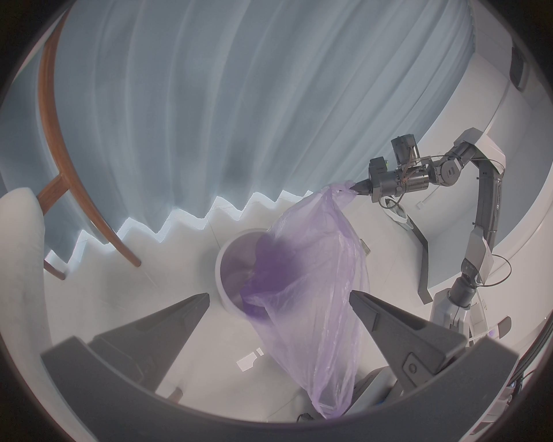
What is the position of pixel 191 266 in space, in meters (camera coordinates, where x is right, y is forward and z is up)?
(-0.307, 0.476, -0.160)

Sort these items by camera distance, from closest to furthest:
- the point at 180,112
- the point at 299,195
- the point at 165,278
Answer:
the point at 180,112 → the point at 165,278 → the point at 299,195

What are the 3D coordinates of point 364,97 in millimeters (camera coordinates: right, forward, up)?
(392, 476, 554)

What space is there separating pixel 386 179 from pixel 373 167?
1.67 inches

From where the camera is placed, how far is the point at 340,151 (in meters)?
0.75

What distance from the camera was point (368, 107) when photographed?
20.82 inches

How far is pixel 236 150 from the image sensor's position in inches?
20.63

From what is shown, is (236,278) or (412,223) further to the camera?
(412,223)

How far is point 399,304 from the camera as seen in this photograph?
71.6 centimetres

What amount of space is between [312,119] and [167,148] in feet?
1.82

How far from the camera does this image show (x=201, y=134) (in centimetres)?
35.2

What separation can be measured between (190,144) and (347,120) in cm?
67.4

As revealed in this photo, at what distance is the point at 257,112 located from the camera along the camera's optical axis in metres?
0.43

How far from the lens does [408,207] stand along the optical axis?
1.58 m

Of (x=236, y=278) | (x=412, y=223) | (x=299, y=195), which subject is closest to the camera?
(x=236, y=278)

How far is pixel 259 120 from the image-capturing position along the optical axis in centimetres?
44.5

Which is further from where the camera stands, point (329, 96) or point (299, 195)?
point (299, 195)

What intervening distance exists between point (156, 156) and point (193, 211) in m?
0.26

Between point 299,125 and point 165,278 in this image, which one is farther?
point 299,125

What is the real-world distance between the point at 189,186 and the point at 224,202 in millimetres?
258

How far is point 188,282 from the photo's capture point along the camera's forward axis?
441 millimetres

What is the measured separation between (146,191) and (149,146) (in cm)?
14.3

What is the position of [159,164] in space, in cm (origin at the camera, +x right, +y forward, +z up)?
(-36.8, 37.5, 18.0)
